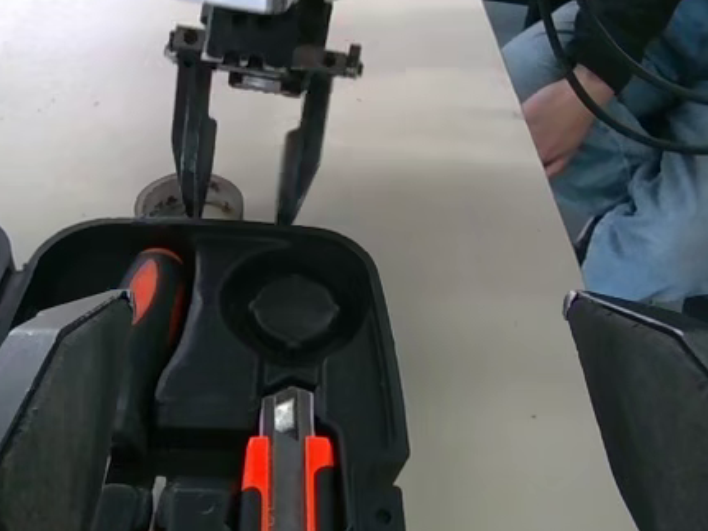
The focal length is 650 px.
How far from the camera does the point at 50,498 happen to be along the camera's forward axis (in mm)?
67

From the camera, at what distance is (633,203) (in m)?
1.051

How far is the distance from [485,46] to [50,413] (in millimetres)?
422

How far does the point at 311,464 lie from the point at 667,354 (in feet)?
0.480

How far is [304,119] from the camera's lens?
273 mm

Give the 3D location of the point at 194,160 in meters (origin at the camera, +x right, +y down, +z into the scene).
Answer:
(-0.068, -0.045, 0.274)

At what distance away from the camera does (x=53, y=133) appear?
34.0 centimetres

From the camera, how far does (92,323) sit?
0.083 meters

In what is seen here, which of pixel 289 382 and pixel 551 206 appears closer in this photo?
pixel 289 382

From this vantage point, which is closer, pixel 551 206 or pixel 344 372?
pixel 344 372

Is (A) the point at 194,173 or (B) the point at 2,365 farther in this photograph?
(A) the point at 194,173

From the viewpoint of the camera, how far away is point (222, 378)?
22.5cm

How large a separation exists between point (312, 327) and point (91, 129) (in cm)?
18.8

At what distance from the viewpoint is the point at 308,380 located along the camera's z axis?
231 mm

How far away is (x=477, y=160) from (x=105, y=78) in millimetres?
223

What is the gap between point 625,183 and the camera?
41.80 inches

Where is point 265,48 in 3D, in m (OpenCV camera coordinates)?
(-0.033, -0.080, 0.238)

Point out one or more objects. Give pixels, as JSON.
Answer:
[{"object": "person", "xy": [662, 66]}]
